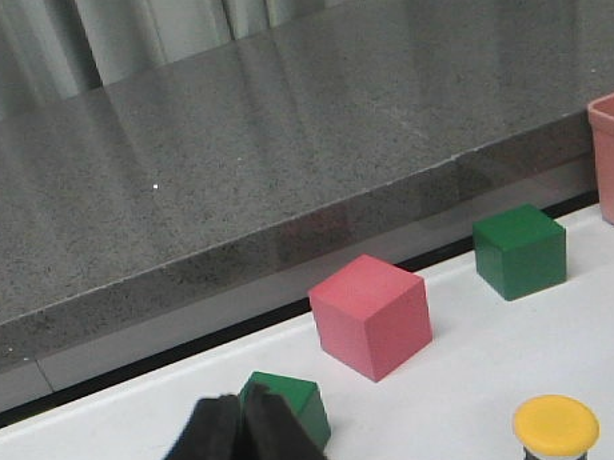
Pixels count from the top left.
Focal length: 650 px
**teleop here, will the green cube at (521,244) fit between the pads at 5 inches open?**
Yes.

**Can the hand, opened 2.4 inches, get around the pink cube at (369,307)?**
No.

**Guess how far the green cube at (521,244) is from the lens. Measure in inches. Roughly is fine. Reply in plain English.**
From the viewpoint of this photo, the green cube at (521,244) is 19 inches away.

